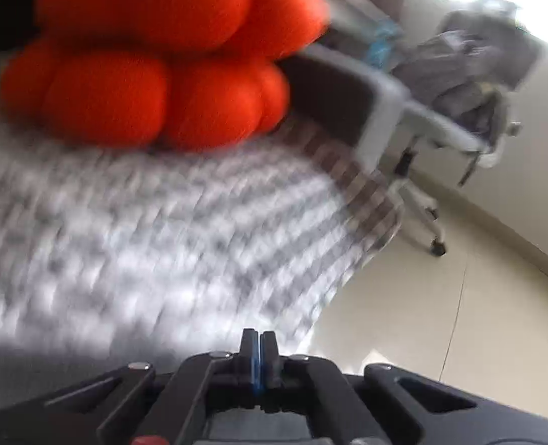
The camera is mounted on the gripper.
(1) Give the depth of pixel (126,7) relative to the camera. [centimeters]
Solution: I'd say 31.1 centimeters.
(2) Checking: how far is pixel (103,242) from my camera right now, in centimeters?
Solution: It's roughly 24.2 centimeters from the lens.
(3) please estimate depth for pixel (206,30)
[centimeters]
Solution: It's about 32.8 centimeters away.
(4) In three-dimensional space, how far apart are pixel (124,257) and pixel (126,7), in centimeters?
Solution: 25.7 centimeters or so.
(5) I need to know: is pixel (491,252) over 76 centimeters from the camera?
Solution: Yes.
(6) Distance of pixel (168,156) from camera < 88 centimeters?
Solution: Yes.
